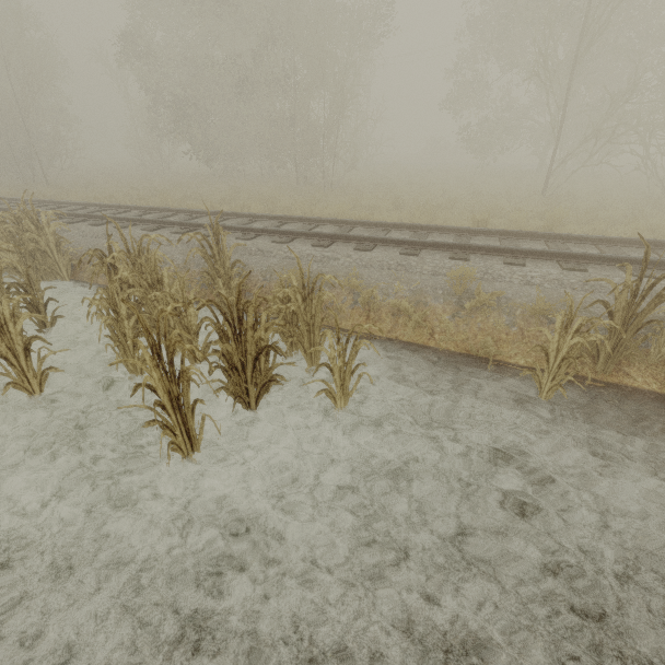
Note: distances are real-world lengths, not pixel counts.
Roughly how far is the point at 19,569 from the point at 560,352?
218 inches

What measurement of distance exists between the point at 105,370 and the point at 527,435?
5860 mm

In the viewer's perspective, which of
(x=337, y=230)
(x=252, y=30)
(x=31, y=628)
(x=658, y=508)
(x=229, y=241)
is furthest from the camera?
(x=252, y=30)

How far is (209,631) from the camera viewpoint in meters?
2.47

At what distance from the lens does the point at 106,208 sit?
39.4 ft

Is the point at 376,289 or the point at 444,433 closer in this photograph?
the point at 444,433

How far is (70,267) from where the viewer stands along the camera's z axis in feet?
26.2

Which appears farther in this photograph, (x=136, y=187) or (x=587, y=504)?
(x=136, y=187)

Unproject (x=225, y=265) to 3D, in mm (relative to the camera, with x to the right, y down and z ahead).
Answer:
(-1844, -1164, 6045)

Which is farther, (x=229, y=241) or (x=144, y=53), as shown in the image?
(x=144, y=53)

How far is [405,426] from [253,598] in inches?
90.8

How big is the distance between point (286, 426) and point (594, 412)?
3721 mm

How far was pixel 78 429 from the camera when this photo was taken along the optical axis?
166 inches

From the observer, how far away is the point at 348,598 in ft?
8.63

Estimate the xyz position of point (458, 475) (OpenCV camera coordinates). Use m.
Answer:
(1.29, 1.46, 3.58)

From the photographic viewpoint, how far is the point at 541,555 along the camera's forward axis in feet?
9.53

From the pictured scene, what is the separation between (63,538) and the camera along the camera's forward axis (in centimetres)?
304

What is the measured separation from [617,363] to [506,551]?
11.3 ft

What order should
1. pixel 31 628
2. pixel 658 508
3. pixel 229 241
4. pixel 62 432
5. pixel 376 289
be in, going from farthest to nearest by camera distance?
pixel 229 241 > pixel 376 289 > pixel 62 432 > pixel 658 508 > pixel 31 628

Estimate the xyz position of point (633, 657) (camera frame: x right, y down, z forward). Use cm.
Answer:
(200, 216, 233)

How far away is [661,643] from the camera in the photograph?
2389 millimetres

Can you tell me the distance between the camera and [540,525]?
3.11m

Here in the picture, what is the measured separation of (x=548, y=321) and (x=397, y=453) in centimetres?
337
